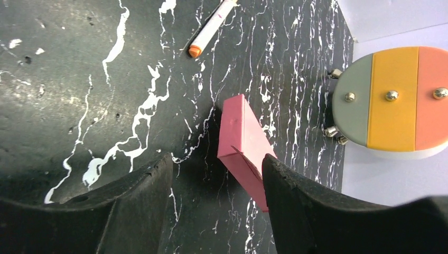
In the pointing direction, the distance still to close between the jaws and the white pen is 5.2in.
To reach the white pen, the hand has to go left.
